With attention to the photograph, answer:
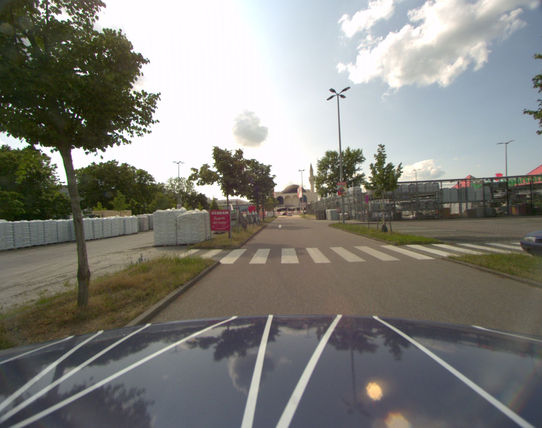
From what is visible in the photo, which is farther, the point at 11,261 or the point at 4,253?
the point at 4,253

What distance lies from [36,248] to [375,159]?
73.3 feet

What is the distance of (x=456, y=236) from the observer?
36.1 ft

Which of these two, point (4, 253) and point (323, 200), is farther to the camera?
point (323, 200)

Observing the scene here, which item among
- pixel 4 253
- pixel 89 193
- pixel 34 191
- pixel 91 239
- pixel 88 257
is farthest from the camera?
pixel 89 193

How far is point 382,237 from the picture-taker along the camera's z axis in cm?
1021

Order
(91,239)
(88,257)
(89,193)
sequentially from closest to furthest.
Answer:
1. (88,257)
2. (91,239)
3. (89,193)

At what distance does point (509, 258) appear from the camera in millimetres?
5438

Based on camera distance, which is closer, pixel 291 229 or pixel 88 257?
pixel 88 257

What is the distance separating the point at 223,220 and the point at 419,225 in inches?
689

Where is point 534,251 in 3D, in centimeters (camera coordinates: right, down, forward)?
(667, 95, 513)

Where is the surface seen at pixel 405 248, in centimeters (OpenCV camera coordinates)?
(546, 139, 825)

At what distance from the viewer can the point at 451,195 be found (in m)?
24.4

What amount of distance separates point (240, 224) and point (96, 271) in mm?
9678

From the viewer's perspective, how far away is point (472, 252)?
23.8ft

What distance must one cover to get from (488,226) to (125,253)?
945 inches

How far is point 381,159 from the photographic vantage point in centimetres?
1105

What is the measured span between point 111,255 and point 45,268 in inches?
86.3

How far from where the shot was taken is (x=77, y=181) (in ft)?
215

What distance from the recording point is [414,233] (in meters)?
12.7

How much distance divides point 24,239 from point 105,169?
69166 mm

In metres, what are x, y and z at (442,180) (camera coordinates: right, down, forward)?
(20.64, -4.00, 24.40)

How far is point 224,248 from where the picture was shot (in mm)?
8976
